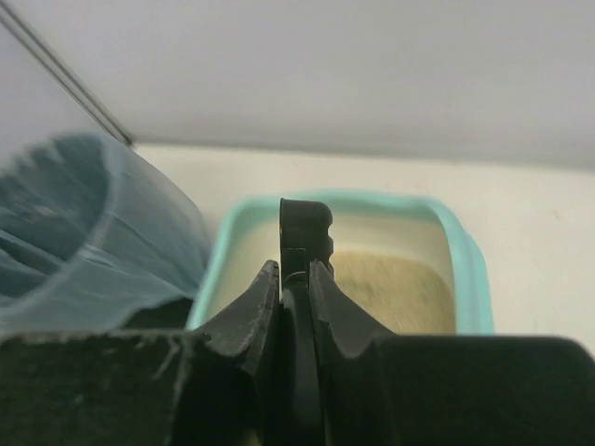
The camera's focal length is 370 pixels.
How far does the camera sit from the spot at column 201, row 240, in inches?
18.9 inches
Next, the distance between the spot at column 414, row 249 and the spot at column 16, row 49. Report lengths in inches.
31.3 inches
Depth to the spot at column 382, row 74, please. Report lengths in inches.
20.6 inches
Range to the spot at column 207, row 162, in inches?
29.6 inches
